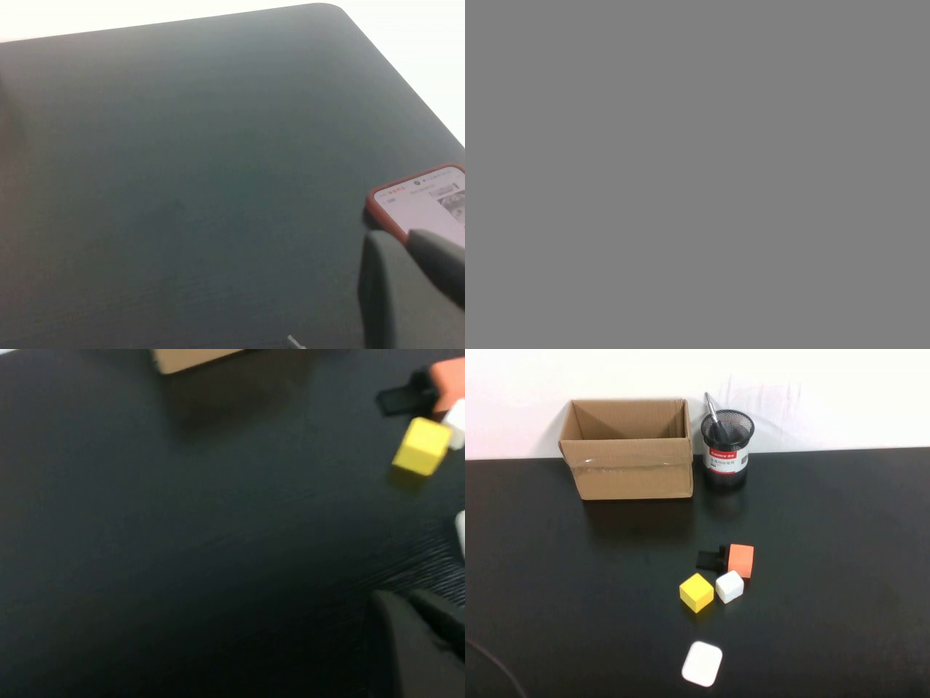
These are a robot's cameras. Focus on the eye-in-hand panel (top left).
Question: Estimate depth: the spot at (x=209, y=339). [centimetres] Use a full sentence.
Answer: From the viewpoint of this photo, the spot at (x=209, y=339) is 26.2 cm away.

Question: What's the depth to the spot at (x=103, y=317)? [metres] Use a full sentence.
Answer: The camera sees the spot at (x=103, y=317) at a depth of 0.276 m.

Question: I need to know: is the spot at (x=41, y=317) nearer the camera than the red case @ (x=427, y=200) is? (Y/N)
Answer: Y

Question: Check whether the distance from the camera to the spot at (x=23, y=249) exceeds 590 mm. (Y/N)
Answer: N

